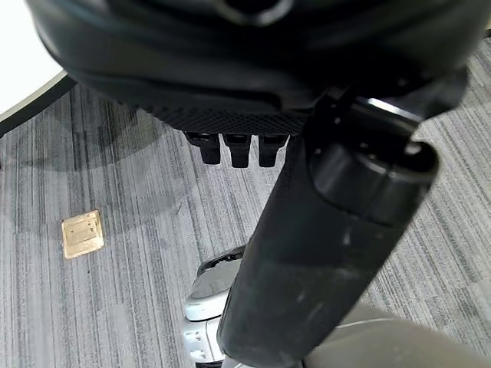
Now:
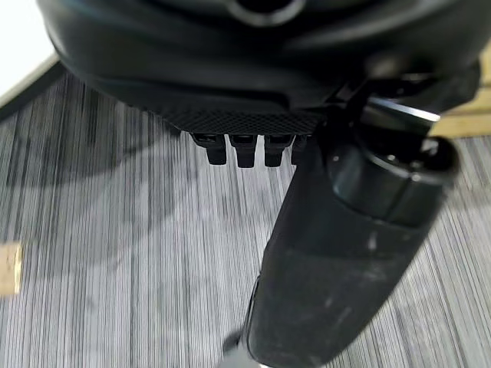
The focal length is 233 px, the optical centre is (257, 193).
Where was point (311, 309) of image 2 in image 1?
on the gripper
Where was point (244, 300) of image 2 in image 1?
hidden
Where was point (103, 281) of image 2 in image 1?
[169, 225]
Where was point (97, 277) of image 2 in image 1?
[163, 223]
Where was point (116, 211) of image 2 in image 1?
[167, 171]
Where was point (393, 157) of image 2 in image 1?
on the gripper
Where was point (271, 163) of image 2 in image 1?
on the gripper
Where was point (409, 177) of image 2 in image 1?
on the gripper
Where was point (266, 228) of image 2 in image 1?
hidden
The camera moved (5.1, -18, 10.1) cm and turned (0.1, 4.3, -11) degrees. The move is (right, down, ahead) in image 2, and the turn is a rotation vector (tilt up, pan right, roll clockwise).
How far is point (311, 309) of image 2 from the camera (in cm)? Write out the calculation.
Same point in image 1: it moves with the camera, so can't triangulate
Depth ≈ 7.0 cm
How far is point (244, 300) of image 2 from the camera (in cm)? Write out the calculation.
Same point in image 1: hidden, so can't triangulate
Depth ≈ 57.6 cm
